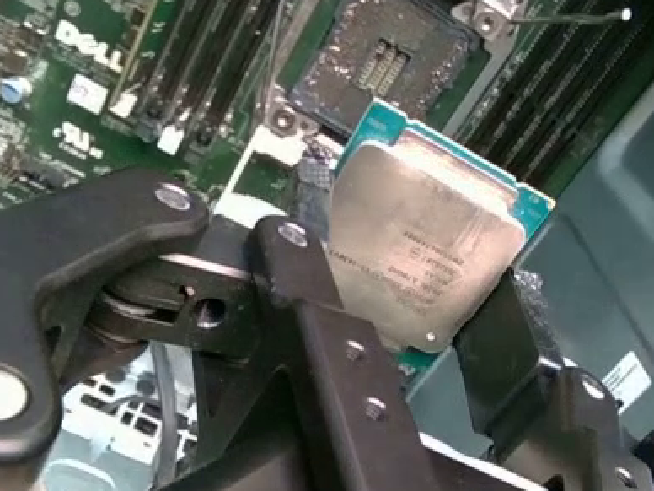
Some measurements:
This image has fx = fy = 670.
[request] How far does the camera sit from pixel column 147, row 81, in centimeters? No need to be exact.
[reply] Around 26 cm.
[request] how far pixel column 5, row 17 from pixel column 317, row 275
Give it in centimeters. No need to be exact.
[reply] Around 22 cm.
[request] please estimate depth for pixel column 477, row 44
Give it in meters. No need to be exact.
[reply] Around 0.25 m.
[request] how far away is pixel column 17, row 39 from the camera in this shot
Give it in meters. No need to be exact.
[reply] Around 0.26 m.
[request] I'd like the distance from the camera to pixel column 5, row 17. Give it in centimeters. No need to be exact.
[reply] Around 26 cm.
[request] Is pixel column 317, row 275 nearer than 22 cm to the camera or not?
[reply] Yes.
